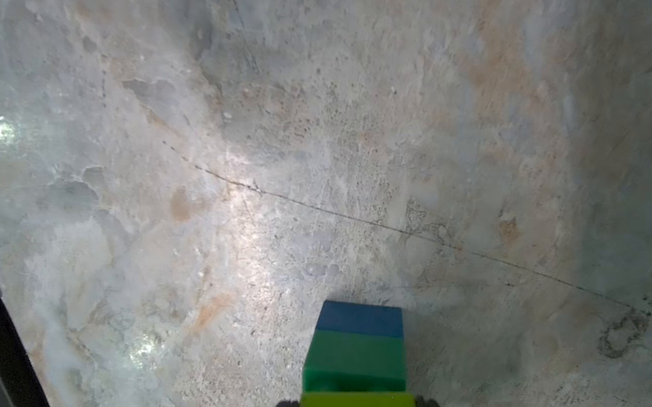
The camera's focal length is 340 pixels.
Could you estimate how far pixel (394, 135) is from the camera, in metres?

0.113

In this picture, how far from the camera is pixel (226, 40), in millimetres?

113

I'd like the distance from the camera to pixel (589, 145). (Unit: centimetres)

10.5

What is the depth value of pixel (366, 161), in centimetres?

11.7

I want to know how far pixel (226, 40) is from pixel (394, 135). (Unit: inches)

2.4

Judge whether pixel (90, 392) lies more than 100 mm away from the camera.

Yes.

